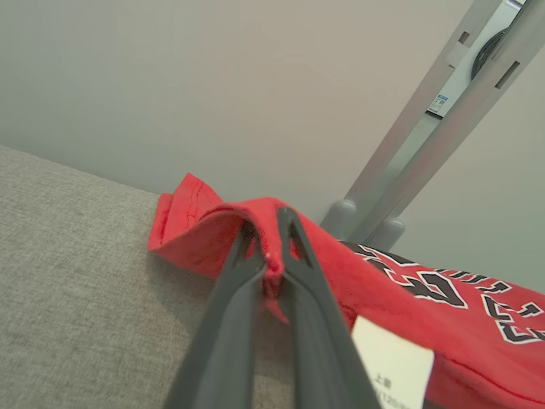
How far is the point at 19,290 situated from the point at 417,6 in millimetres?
423

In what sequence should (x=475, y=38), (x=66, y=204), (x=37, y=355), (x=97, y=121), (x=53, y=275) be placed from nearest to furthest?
(x=37, y=355) < (x=53, y=275) < (x=66, y=204) < (x=475, y=38) < (x=97, y=121)

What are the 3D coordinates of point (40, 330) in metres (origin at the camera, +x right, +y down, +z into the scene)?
(-0.078, 0.043, 0.109)

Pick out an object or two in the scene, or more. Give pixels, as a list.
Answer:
- garment [508,355]
- white tag [392,383]

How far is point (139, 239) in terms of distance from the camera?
0.160 m

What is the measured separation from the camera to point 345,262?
0.386 feet

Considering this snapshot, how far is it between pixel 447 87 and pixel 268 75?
0.220 m

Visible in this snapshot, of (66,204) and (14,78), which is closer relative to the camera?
(66,204)

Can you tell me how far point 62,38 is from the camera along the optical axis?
0.370 m

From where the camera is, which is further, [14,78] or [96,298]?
[14,78]

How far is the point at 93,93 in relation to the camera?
1.348 ft

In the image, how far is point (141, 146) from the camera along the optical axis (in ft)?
1.491

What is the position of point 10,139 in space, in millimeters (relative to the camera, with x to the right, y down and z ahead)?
(-364, -91, 442)

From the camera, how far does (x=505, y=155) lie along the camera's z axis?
460 millimetres

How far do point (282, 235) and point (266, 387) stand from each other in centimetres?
7.3

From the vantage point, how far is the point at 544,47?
37.6cm

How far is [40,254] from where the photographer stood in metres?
0.131

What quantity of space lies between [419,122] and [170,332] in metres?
0.421
